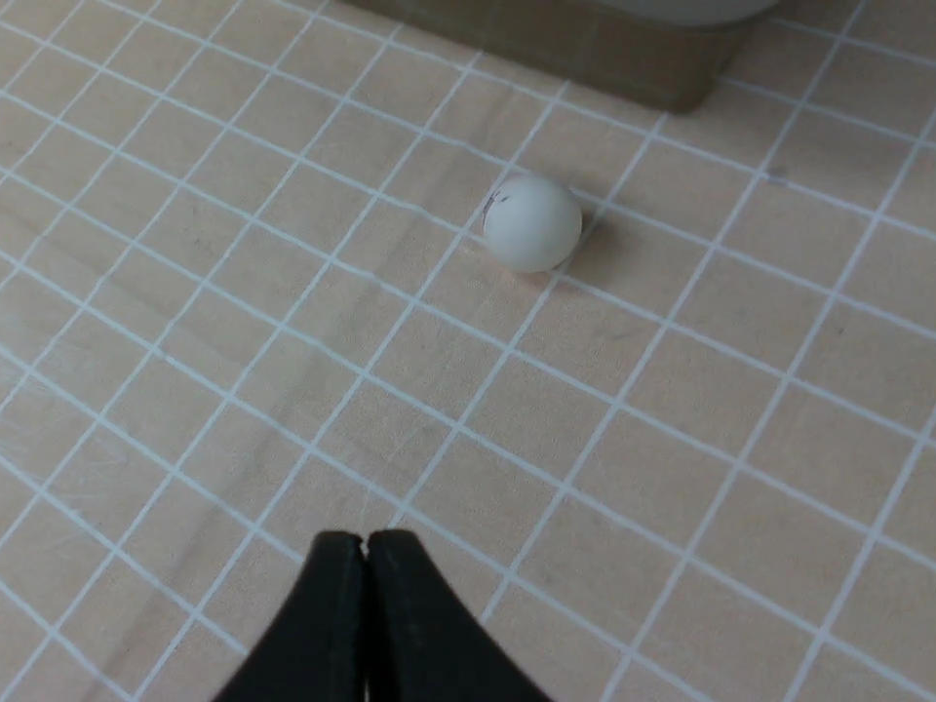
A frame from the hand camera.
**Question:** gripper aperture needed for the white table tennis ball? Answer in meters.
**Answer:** Close to 0.039m.

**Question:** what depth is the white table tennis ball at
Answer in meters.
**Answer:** It's about 0.351m away.

